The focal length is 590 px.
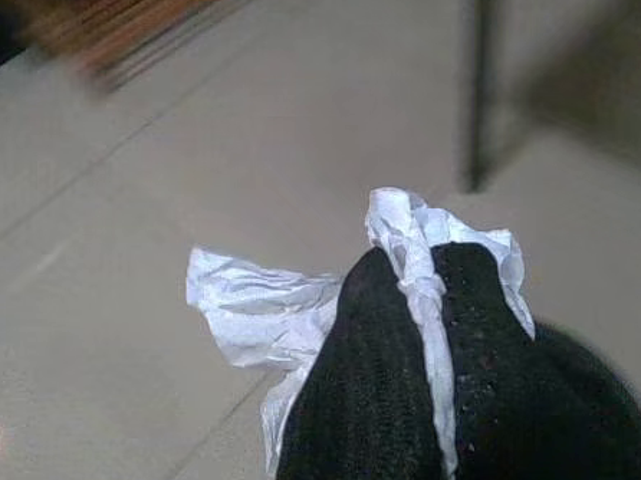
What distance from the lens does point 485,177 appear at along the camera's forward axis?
89.0cm

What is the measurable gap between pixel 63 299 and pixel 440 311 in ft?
3.039

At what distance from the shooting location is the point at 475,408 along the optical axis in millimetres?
61

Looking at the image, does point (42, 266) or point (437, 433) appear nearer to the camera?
point (437, 433)

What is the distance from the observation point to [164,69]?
1152mm

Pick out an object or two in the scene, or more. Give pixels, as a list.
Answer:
- crumpled white paper (243,311)

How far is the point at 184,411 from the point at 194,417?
0.67 inches

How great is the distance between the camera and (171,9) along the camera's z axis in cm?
111.3

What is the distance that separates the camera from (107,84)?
1.126 m

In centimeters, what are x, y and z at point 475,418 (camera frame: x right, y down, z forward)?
(1.6, 1.9, 6.1)

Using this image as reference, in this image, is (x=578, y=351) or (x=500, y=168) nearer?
(x=578, y=351)

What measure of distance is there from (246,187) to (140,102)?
0.318 meters

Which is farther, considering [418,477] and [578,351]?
[578,351]

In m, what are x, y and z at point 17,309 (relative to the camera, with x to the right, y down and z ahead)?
(-0.453, 0.105, 0.910)

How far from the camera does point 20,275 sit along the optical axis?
94.2 cm

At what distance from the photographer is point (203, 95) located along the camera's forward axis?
1.091m

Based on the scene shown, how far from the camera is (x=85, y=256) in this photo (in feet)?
3.075

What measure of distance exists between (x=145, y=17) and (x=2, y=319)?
58.1 centimetres
